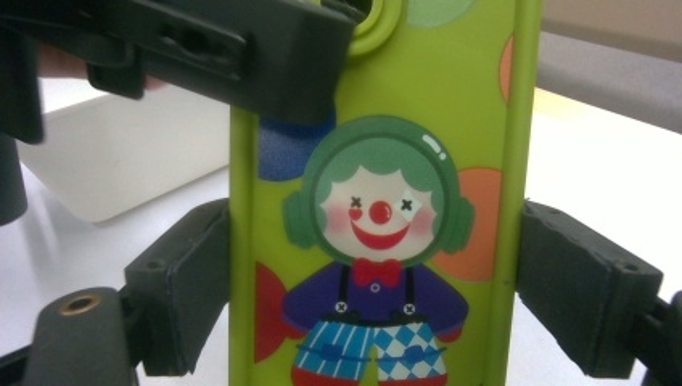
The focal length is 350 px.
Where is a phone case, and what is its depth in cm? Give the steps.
Pixel: (377, 195)
Opposite edges: (232, 191), (521, 193)
Size in the image = √((521 − 232)² + (193 − 191)²) = 289 px
Physical size ≈ 6.7 cm
Distance from the camera = focal length × physical size ÷ size in the image = 350 × 6.7 ÷ 289 = 8.1 cm
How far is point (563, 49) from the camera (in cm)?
203.7
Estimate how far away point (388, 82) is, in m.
0.078
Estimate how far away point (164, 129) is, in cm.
24.7
